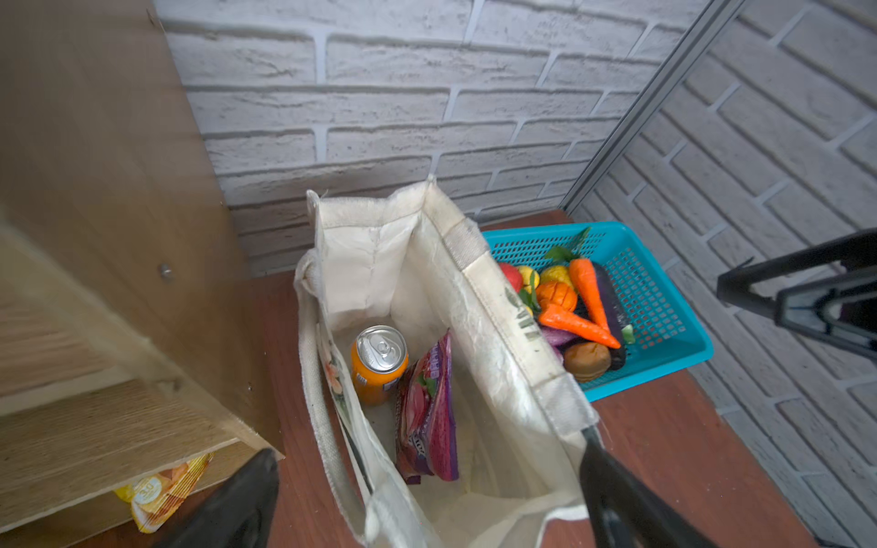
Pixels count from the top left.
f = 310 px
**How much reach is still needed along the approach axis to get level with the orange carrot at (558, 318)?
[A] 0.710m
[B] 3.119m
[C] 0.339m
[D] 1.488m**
[C] 0.339m

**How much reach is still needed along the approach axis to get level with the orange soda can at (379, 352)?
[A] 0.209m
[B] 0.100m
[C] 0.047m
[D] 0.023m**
[A] 0.209m

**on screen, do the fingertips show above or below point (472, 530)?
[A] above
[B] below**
[A] above

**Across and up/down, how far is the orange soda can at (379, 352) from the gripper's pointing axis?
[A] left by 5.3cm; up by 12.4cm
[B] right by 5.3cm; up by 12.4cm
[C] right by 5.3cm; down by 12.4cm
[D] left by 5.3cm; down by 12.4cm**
[D] left by 5.3cm; down by 12.4cm

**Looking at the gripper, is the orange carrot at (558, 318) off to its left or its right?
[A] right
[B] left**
[A] right

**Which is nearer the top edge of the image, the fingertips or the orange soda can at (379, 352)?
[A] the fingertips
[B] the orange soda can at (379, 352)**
[B] the orange soda can at (379, 352)

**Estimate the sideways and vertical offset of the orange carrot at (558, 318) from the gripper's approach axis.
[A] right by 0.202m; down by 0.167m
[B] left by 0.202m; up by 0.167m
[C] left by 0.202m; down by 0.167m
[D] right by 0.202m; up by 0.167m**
[A] right by 0.202m; down by 0.167m

